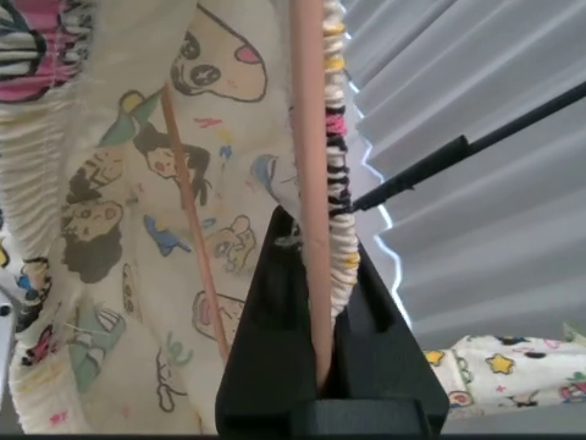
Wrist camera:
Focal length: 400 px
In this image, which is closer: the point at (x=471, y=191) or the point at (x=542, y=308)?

The point at (x=542, y=308).

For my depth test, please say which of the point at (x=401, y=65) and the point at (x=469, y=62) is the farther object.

The point at (x=401, y=65).

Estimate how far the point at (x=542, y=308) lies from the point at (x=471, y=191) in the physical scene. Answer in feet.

1.4 feet.

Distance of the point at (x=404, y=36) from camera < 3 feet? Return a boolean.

False

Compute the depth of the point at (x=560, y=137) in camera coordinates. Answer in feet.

3.8 feet.

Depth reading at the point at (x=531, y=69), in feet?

4.1 feet.

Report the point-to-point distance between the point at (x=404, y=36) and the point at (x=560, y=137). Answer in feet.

2.6 feet.

